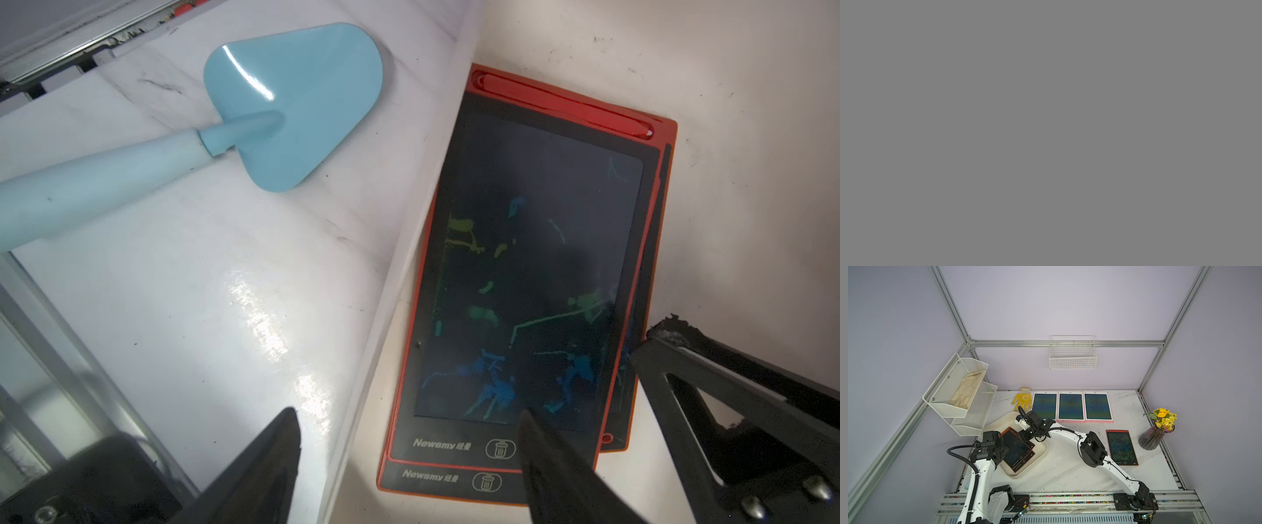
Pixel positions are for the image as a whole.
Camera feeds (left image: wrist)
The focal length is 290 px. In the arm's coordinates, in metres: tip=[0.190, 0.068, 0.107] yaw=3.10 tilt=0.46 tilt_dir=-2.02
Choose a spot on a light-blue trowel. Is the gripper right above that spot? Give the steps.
Light-blue trowel: at (292, 103)
Where the gripper would land: (387, 337)
Gap right in the image ≈ -0.050 m
Gap up in the image ≈ 0.125 m
Image right, in the arm's axes = (cos(yaw), sin(yaw)) = (cos(3.10), sin(3.10)) = (-0.999, 0.042)
Image up, in the arm's axes = (-sin(yaw), cos(yaw)) = (-0.042, -0.999)
Move = gap right · image right + gap up · image up = -0.050 · (-0.999, 0.042) + 0.125 · (-0.042, -0.999) = (0.045, -0.127) m
Target = tip + move = (0.190, 0.068) + (0.045, -0.127) = (0.235, -0.059) m
Distance to move = √(0.045² + (-0.127)²) = 0.135 m
Lined up (within 0.02 m)? 0.135 ≥ 0.02, so no
